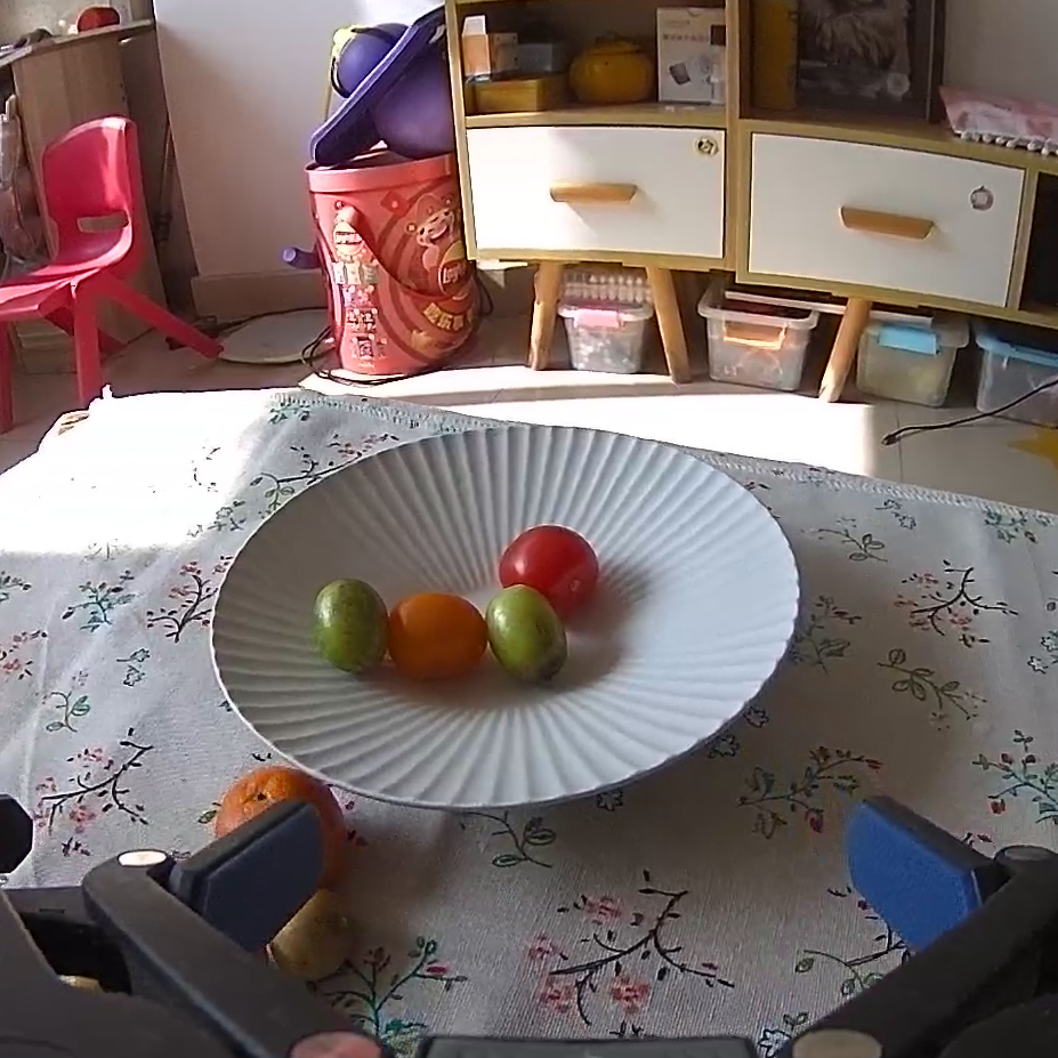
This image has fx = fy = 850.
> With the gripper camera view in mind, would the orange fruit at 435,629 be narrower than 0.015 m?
No
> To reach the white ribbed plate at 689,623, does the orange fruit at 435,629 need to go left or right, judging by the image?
right
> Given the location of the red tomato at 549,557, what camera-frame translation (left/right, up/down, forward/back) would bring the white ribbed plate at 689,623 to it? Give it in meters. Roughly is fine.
left: 0.05, up: 0.02, forward: 0.02
